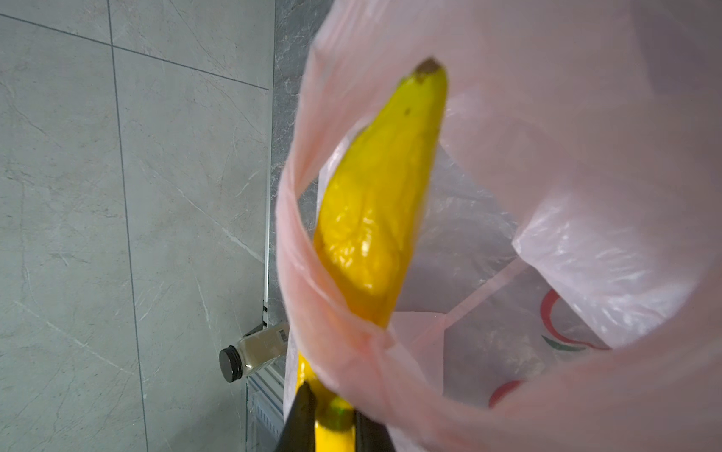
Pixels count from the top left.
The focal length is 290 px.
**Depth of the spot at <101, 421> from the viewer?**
39.7 cm.

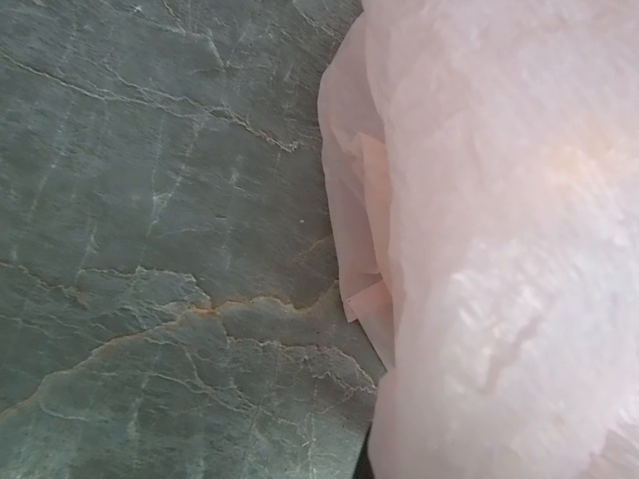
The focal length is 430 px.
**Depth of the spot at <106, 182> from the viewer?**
16.4 cm.

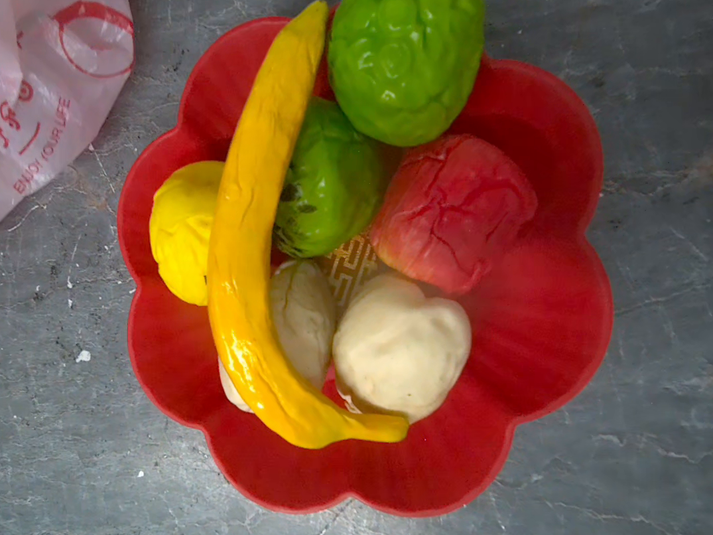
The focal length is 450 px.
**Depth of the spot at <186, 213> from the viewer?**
20.9 cm.

